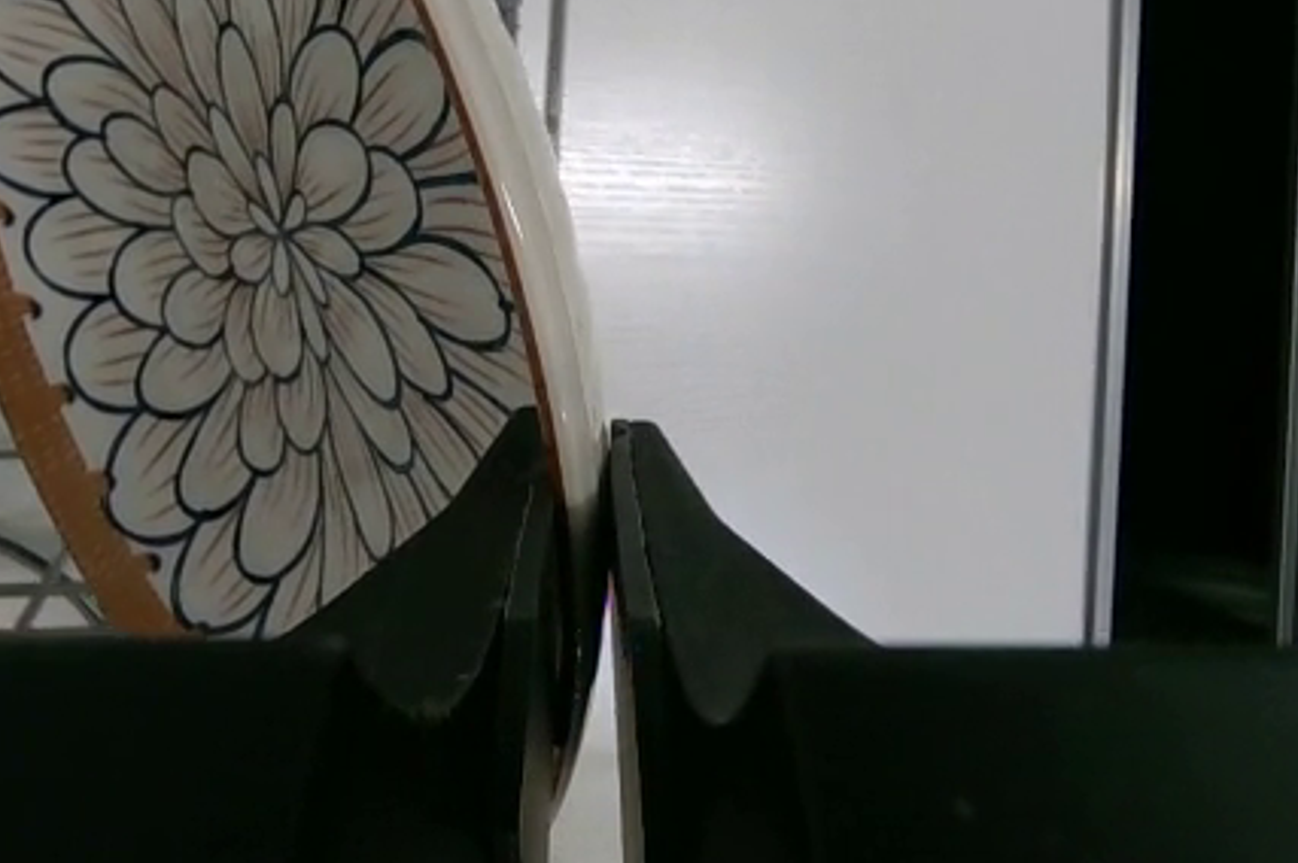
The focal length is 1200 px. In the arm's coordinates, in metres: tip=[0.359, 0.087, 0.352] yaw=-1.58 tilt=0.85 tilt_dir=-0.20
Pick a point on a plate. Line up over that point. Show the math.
Plate: pixel (238, 168)
Spot straight below the gripper: (570, 431)
Offset right in the picture ~ -0.044 m
Offset up in the picture ~ 0.036 m
Picture right, in the arm's axes = (cos(yaw), sin(yaw)) = (cos(-1.58), sin(-1.58)) = (-0.009, -1.000)
Picture up, in the arm's axes = (-sin(yaw), cos(yaw)) = (1.000, -0.009)
Move = offset right * picture right + offset up * picture up = -0.044 * (-0.009, -1.000) + 0.036 * (1.000, -0.009) = (0.036, 0.044) m
Goal = tip + move = (0.359, 0.087) + (0.036, 0.044) = (0.395, 0.131) m
Length of the move = sqrt(0.036**2 + 0.044**2) = 0.057 m
Lined up already (within 0.02 m)? 0.057 >= 0.02, so no
